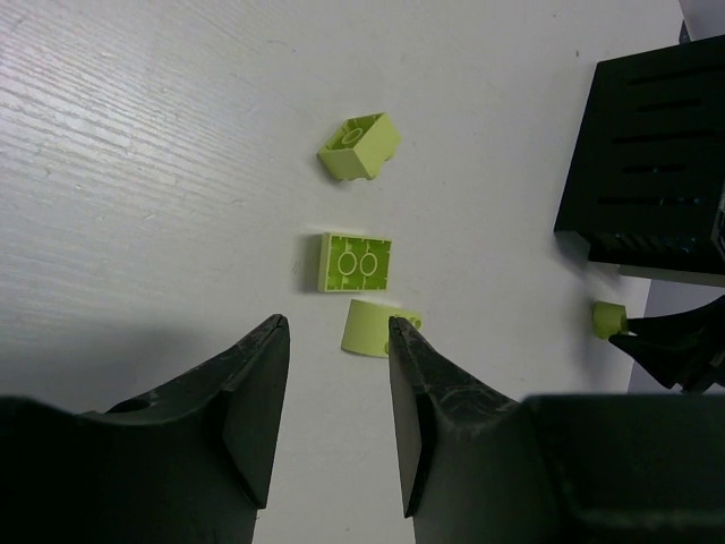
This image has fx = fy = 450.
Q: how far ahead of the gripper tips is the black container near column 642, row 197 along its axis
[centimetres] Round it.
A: Projected onto the approach axis, the distance from the fingertips to the black container near column 642, row 197 comes to 23 centimetres.
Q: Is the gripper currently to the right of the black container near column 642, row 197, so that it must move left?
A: No
